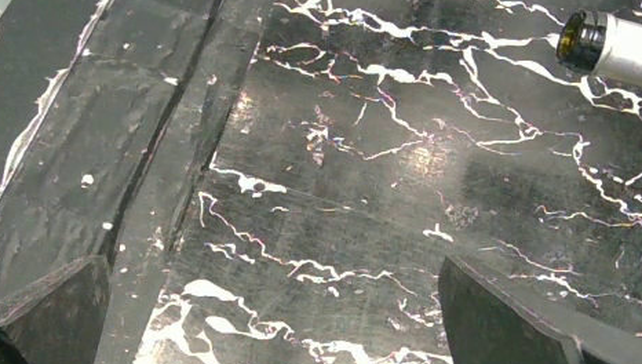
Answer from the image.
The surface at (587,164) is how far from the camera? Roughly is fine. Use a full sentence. In camera coordinates, the surface at (587,164) has a depth of 36cm.
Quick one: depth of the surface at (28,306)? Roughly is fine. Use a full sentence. Seen from the camera, the surface at (28,306) lies at a depth of 10cm.
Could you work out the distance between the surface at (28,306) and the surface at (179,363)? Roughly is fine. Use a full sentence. Going straight from the surface at (28,306) to the surface at (179,363) covers 20cm.
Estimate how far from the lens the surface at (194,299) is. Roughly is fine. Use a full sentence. The distance from the camera to the surface at (194,299) is 30cm.
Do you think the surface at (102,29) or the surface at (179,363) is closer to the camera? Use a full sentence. Between the surface at (102,29) and the surface at (179,363), the one more in the foreground is the surface at (179,363).
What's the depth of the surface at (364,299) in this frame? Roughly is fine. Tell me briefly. Measured from the camera, the surface at (364,299) is 31cm away.
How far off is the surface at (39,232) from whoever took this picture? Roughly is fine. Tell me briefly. The depth of the surface at (39,232) is 31cm.
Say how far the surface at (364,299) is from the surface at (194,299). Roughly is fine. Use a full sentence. The vector from the surface at (364,299) to the surface at (194,299) has a length of 9cm.
